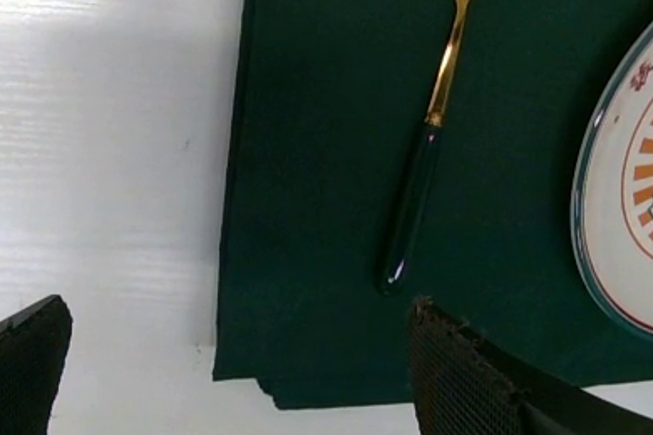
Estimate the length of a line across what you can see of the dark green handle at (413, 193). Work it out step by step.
True span ≈ 8.1 cm
Opposite edges: (385, 293), (433, 126)
Apparent span = √((433 - 385)² + (293 - 126)²) = 174 px
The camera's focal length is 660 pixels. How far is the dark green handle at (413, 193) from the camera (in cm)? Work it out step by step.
Distance = focal length · true span / apparent span = 660 · 8.1 / 174 = 30.7 cm
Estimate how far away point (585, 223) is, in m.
0.302
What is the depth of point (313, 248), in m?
0.300
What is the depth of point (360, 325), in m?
0.320
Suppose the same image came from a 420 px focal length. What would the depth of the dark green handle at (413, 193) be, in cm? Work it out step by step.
Distance = focal length · true span / apparent span = 420 · 8.1 / 174 = 19.6 cm
